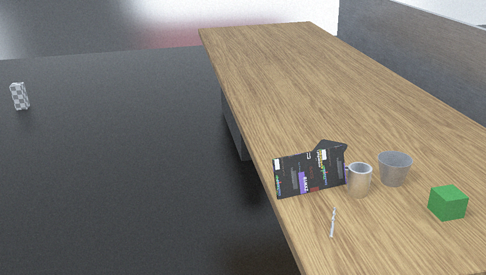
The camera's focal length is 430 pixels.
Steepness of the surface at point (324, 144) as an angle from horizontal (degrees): 0°
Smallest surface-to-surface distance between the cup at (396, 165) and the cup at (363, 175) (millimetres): 36 mm
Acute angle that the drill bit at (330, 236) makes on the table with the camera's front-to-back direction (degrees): 16°
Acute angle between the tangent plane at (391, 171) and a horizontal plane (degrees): 78°
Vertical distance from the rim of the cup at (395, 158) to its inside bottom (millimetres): 56 mm
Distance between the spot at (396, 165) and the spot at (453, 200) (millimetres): 175 mm
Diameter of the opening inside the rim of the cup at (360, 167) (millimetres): 40 mm
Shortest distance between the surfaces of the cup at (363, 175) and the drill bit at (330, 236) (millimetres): 58 mm
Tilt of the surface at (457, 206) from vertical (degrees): 0°
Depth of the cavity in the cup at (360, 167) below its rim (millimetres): 62 mm
